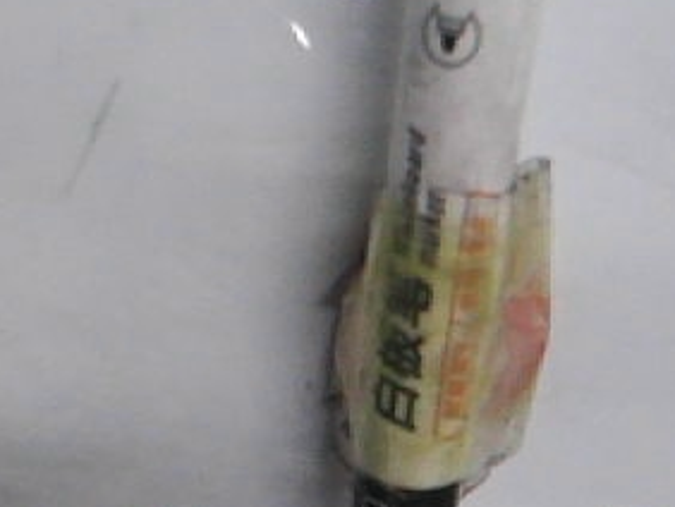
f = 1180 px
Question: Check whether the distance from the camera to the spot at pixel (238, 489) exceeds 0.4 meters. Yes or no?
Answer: no

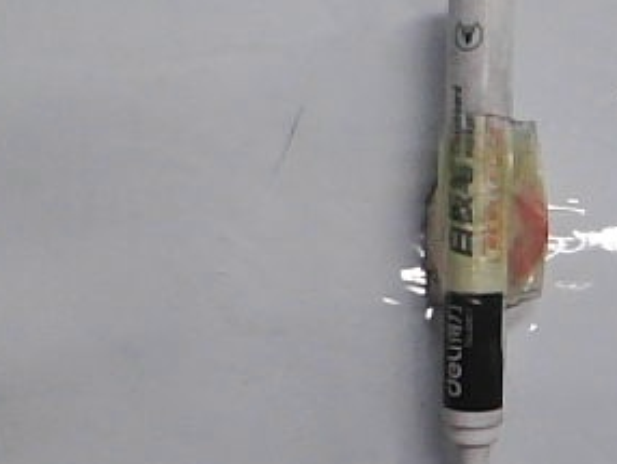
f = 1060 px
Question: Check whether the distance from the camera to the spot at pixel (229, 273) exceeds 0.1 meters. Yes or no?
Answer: yes

